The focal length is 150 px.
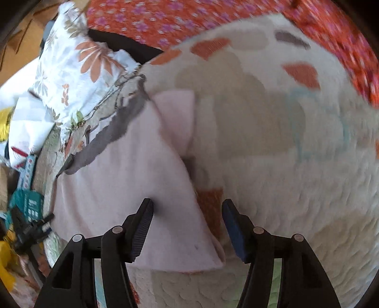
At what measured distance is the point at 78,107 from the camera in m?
0.34

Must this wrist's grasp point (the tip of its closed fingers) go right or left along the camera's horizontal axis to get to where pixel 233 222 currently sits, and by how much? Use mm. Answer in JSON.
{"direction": "right", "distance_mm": 28}

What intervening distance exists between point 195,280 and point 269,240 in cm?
9.3

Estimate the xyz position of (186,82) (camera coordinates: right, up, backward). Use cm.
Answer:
(-0.1, 12.6, -20.4)

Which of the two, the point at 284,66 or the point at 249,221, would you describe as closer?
the point at 249,221

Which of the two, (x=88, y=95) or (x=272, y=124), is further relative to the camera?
(x=88, y=95)

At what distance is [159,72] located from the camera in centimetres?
25.2

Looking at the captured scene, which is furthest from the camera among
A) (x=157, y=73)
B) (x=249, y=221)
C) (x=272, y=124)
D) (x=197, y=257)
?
(x=157, y=73)

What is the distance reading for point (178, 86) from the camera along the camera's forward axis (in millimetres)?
210

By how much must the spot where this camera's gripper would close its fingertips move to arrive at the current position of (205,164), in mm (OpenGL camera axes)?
(18, 35, -24)

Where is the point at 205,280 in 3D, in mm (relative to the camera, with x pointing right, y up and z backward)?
(17, -111, -104)

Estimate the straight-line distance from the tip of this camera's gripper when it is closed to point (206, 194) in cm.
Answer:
2.2

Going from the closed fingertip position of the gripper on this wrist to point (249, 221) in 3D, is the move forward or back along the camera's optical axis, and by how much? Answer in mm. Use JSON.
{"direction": "back", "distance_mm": 48}

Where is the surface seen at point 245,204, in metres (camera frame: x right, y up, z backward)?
(0.052, -0.037, -0.122)

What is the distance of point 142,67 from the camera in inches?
12.18

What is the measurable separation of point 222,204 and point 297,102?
14.5 cm

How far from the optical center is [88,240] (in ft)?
0.20

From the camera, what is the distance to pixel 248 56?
0.17 meters

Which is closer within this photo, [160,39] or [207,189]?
[207,189]

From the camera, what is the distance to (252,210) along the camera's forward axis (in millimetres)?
116

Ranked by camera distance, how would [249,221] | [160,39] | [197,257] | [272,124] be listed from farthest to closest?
[160,39] → [272,124] → [197,257] → [249,221]

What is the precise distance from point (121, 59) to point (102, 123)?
0.20 metres

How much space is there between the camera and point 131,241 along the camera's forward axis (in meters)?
0.07

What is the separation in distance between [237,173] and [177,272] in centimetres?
11.8

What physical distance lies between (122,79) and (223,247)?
0.42m

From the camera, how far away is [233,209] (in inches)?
3.76

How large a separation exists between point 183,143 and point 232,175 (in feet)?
0.23
